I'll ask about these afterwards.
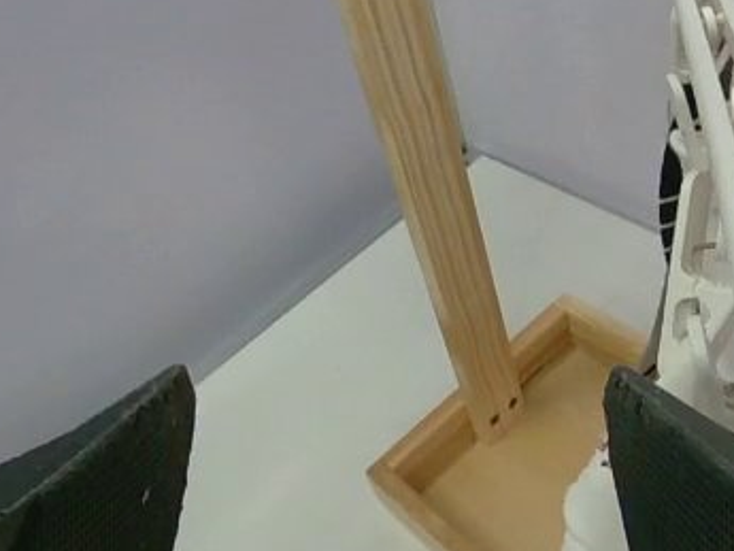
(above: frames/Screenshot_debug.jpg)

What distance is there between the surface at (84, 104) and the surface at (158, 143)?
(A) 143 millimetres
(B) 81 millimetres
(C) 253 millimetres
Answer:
B
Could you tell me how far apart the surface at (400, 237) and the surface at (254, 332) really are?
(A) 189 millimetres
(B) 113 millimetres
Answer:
A
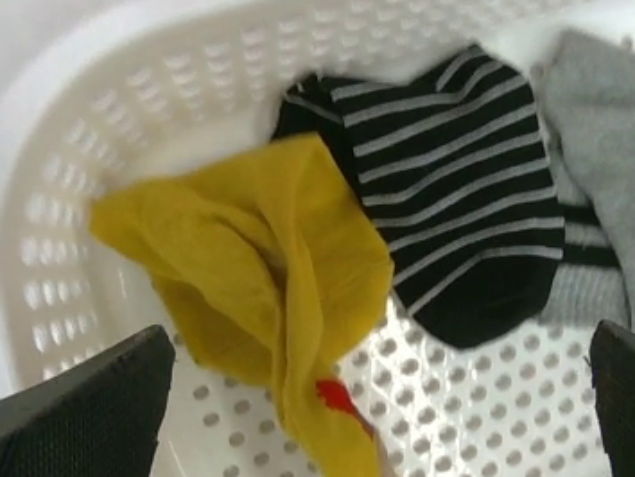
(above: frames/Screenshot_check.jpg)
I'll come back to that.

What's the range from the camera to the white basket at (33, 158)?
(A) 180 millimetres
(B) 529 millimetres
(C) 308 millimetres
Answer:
A
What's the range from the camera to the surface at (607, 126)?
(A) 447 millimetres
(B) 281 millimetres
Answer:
B
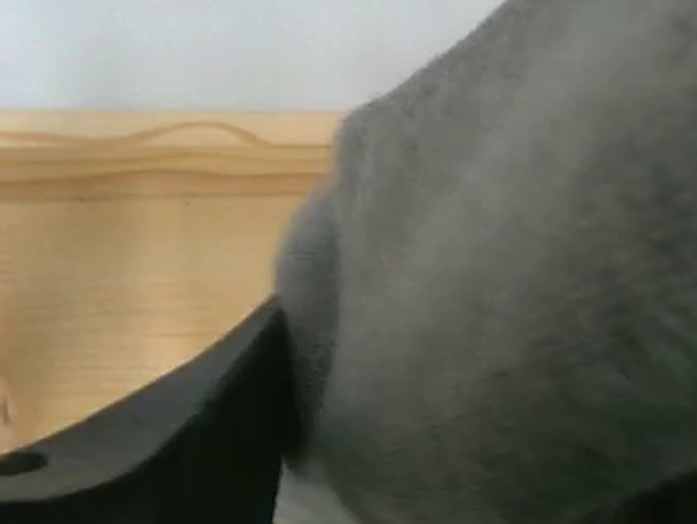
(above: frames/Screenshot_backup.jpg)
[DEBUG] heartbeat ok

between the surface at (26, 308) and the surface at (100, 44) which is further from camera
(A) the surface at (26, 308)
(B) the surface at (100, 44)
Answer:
B
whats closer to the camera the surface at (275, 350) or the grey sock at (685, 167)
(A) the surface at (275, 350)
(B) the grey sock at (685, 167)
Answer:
B
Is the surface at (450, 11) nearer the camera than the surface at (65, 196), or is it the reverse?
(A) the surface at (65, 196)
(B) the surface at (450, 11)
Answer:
A
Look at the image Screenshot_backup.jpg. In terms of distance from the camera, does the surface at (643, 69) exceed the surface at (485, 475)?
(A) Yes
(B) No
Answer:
B
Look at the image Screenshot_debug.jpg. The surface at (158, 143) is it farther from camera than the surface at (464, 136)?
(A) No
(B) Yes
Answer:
A
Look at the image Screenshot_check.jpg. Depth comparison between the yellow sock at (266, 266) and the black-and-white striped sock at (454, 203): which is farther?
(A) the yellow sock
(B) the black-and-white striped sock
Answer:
B
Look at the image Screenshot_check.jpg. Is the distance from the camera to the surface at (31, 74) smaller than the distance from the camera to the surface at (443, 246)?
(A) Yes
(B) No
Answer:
A
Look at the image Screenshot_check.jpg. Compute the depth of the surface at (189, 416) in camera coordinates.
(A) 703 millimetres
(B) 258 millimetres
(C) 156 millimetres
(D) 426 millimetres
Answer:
B
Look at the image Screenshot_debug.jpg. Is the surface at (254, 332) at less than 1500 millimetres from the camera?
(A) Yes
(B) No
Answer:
A
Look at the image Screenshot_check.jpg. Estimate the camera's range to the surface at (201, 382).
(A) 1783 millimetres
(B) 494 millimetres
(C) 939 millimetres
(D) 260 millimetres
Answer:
D
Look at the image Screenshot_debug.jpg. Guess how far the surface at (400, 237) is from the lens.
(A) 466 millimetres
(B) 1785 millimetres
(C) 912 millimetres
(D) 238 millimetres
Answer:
C
